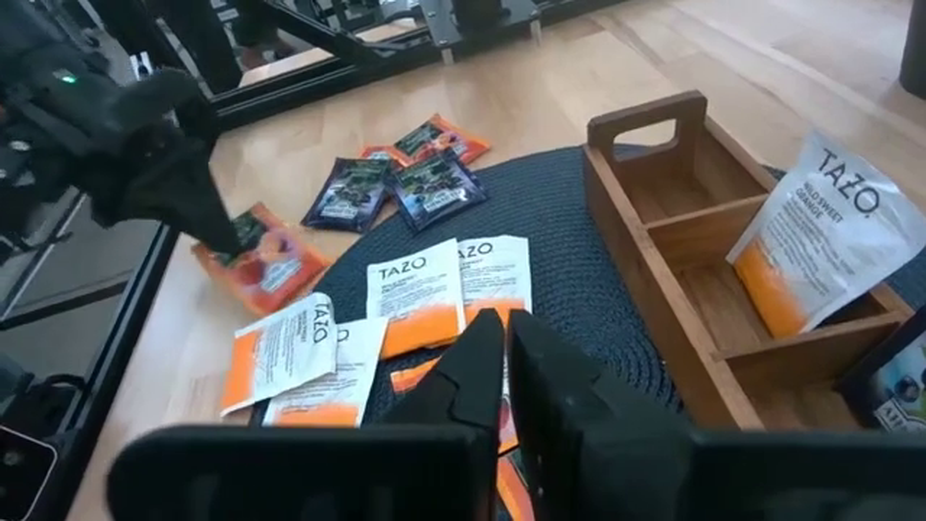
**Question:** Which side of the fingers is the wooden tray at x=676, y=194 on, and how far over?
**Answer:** Right by 4.9 inches

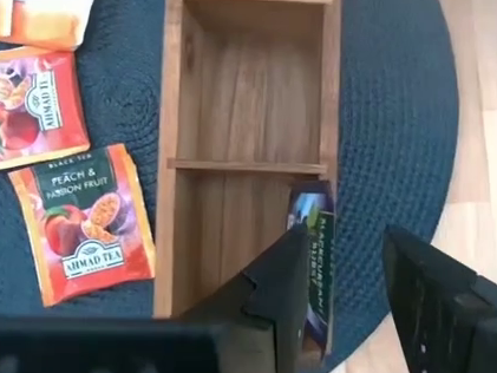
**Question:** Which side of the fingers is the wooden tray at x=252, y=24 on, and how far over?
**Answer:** Left by 1.6 inches

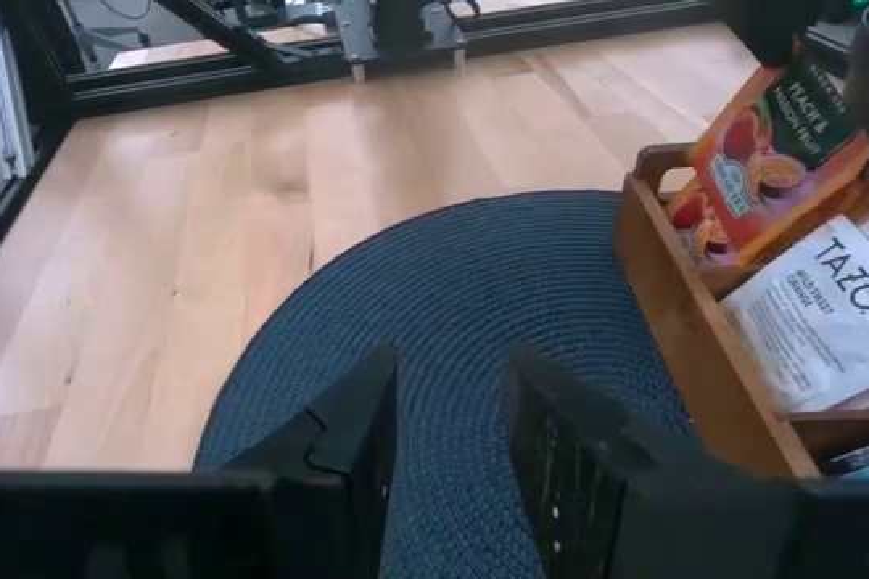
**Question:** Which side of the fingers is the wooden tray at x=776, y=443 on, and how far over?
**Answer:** Right by 4.5 inches

